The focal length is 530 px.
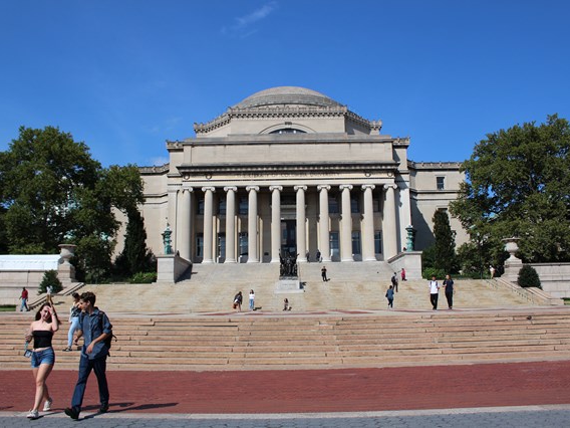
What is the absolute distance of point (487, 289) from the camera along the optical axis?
1419 inches

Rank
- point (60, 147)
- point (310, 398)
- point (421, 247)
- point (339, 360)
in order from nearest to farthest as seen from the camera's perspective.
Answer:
1. point (310, 398)
2. point (339, 360)
3. point (60, 147)
4. point (421, 247)

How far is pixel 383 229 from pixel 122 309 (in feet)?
97.5

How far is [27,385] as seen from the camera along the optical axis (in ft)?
43.3

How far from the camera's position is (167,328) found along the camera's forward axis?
19.2 meters

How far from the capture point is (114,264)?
180 feet

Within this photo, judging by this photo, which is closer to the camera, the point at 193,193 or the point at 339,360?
the point at 339,360

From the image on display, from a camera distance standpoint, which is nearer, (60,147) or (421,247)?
(60,147)

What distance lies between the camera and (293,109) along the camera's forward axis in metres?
64.4

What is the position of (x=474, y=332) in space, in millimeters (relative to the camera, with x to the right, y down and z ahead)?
(6685, 4166, 18584)

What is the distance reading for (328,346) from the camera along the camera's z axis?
1748 cm

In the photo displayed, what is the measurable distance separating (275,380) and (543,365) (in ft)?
26.0

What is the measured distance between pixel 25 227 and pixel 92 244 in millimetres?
5689

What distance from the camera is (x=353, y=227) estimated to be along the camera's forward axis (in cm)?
5660

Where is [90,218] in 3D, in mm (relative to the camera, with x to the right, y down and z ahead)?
(-16675, 386, 45282)

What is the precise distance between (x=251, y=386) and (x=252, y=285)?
26999mm

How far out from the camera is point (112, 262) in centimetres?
5901

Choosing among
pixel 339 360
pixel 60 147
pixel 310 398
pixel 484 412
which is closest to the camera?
pixel 484 412

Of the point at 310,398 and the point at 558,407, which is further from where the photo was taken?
the point at 310,398

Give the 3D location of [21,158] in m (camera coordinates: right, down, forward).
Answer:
(-23.84, -5.04, 47.75)

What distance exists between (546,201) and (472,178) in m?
7.20

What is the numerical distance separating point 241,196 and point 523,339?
134 ft

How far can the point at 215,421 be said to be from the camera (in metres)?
8.61
